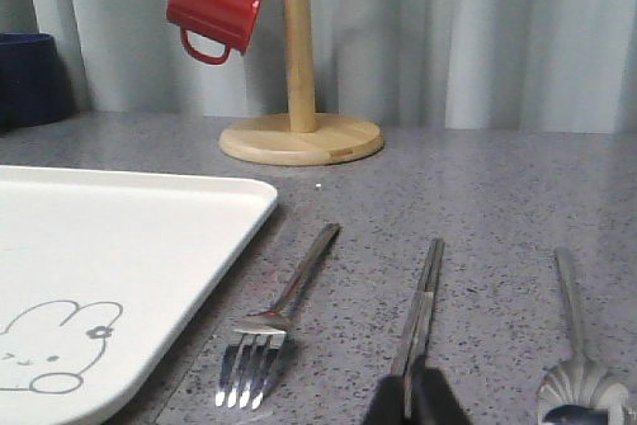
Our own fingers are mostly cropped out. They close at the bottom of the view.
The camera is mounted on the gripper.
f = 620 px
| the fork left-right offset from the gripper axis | left 6.6 cm |
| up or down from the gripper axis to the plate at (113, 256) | down |
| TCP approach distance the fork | 15.5 cm |
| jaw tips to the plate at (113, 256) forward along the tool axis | 23.7 cm |
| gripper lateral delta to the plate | left 17.0 cm |
